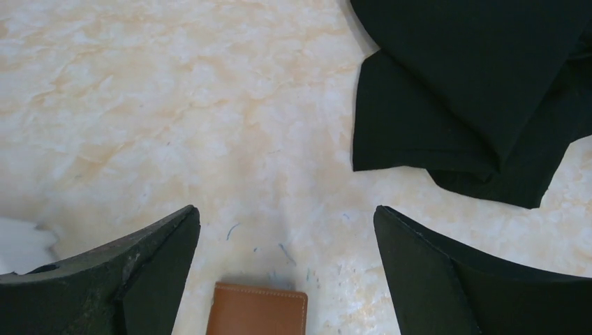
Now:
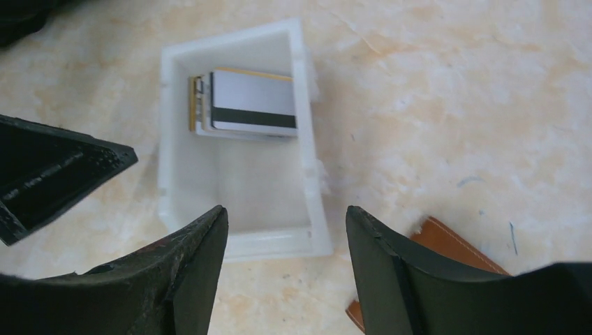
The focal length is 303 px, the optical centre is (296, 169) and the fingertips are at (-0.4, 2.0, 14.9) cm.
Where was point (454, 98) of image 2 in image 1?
[186, 169]
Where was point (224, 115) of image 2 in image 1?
out of view
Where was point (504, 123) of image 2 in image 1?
[233, 169]
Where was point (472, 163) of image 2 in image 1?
[228, 214]
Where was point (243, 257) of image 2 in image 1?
out of view
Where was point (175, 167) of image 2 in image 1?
out of view
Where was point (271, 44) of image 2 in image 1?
out of view
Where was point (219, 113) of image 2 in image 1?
out of view
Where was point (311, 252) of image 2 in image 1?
out of view
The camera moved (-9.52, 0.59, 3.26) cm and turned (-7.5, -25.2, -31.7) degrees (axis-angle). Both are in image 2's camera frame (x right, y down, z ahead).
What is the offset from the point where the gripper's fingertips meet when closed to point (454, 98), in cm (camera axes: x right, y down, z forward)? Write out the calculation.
In image 1: (186, 169)
Lens distortion: small
With the camera's turn undone = (186, 169) rotated by (7.5, 25.2, 31.7) degrees = (343, 111)
Disparity in x = 343 - 454 = -111 px
Pixels from centre = 343 - 296 = 47 px
Depth = (focal length · move right - pixels from centre · move ahead) / disparity = (303 · (-9.52) - 47 · 3.26) / (-111) = (-2884.56 - 153.22) / (-111) = -3037.78 / (-111) = 27.4 cm
Right of the camera ≈ 14.5 cm
Down from the camera ≈ -6.5 cm
From the fingertips = (right, down, depth) - fingertips = (14.5, -6.5, 27.4) - (-0.4, 2.0, 14.9) = (14.9, -8.5, 12.5) cm
Between the fingers? no
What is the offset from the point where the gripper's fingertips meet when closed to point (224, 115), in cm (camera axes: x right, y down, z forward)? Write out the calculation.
In image 1: out of view, so can't triangulate
Depth ≈ 25.1 cm
Right of the camera = (x - centre x) · depth / focal length = (224 - 296) · 25.1 / 303 = -6.0 cm
Down from the camera = (y - centre y) · depth / focal length = (115 - 169) · 25.1 / 303 = -4.5 cm
From the fingertips = (right, down, depth) - fingertips = (-6.0, -4.5, 25.1) - (-0.4, 2.0, 14.9) = (-5.6, -6.5, 10.2) cm
Between the fingers? no
